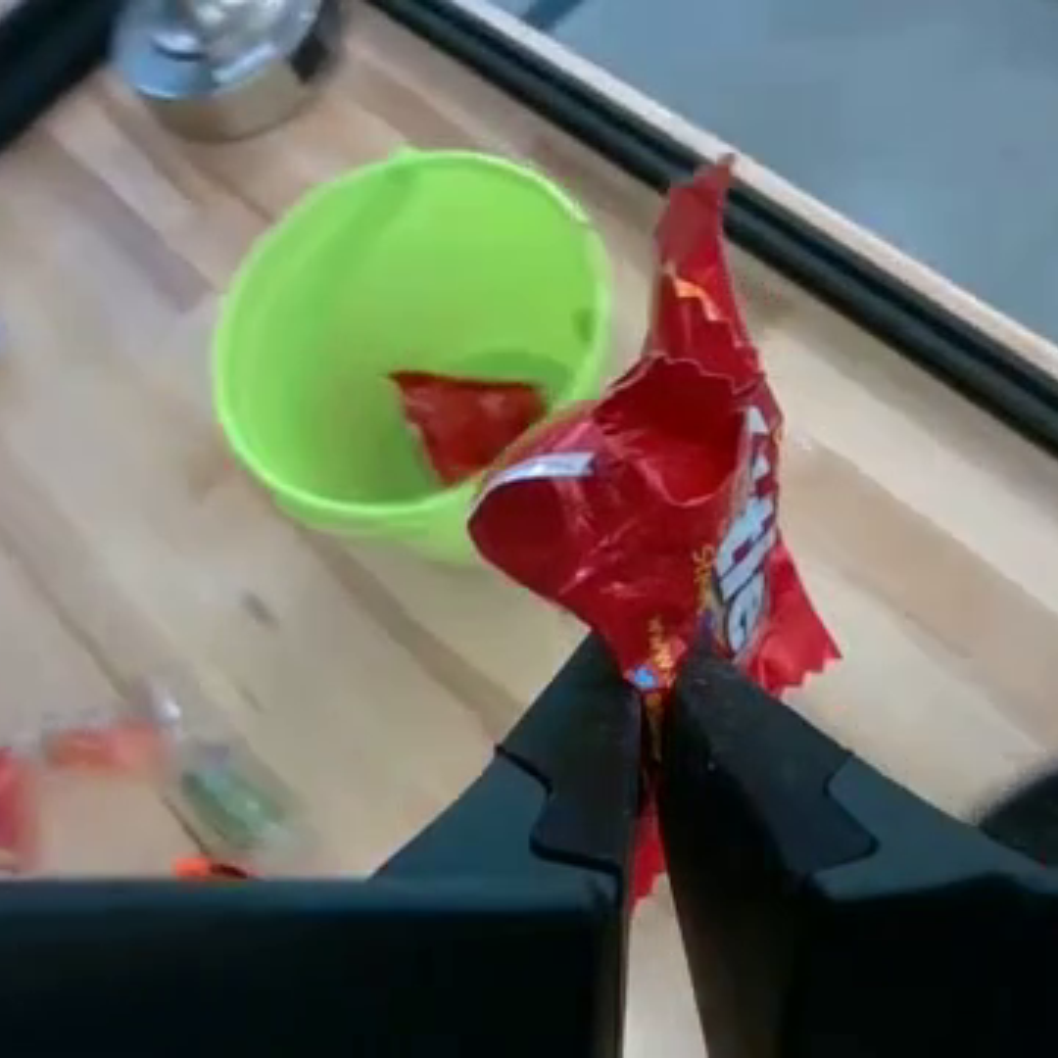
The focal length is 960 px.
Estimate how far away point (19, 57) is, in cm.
60.6
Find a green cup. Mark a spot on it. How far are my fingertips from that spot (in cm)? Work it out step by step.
Where the fingertips would meet: pixel (663, 685), depth: about 10.9 cm
Green cup: pixel (430, 268), depth: about 40.4 cm
Forward = object depth - fingertip depth = 40.4 - 10.9 = 29.5 cm
Right of the fingertips: about -7.0 cm
Down from the fingertips: about -12.6 cm
Total distance = sqrt(forward^2 + right^2 + down^2) = sqrt(29.5^2 + (-7.0)^2 + (-12.6)^2) = 32.8 cm
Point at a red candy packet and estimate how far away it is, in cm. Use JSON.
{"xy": [624, 515], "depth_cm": 9.6}
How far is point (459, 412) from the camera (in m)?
0.42
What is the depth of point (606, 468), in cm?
9.5
